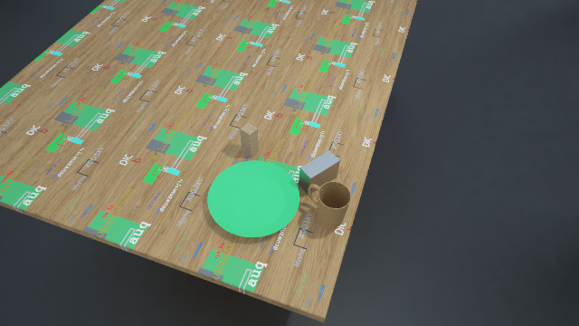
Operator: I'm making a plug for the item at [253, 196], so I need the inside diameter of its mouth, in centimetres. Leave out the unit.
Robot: 22.9
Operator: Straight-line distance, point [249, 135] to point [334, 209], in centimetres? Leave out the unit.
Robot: 30.6
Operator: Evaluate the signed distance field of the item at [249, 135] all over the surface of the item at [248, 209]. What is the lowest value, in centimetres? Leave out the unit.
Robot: 2.7
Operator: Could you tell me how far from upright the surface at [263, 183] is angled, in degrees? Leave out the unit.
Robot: 90
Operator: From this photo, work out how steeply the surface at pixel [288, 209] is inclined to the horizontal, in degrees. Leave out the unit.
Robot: 27
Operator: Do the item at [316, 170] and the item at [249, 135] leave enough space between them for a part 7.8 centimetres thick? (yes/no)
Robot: yes
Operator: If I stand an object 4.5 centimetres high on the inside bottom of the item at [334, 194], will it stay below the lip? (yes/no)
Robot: yes
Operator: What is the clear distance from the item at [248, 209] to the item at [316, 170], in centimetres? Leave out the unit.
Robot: 1.2
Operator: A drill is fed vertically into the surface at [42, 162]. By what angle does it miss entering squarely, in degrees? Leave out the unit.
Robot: 0
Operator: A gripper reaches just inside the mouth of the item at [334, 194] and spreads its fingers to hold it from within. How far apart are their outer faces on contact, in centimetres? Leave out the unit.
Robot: 7.5
